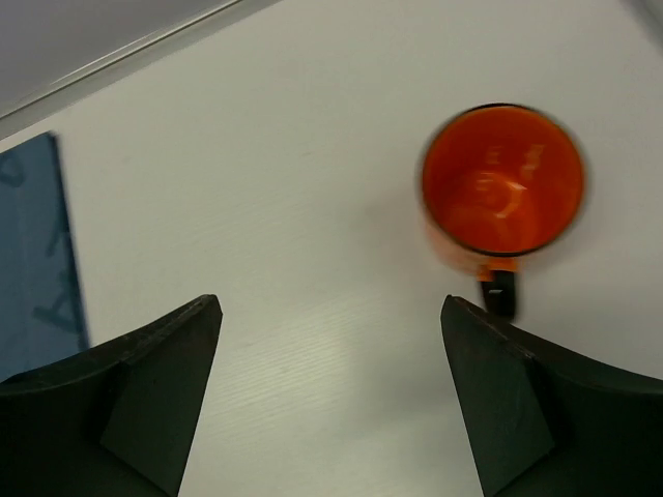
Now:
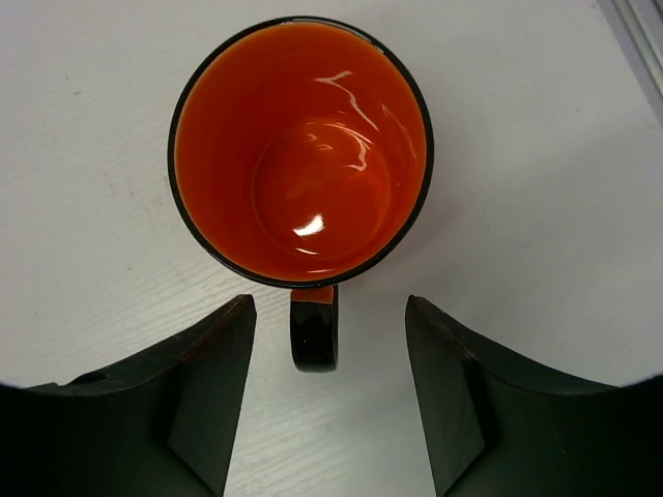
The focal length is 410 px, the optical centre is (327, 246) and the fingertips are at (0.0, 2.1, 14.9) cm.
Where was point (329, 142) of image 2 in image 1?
[495, 190]
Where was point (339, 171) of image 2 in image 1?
[498, 211]
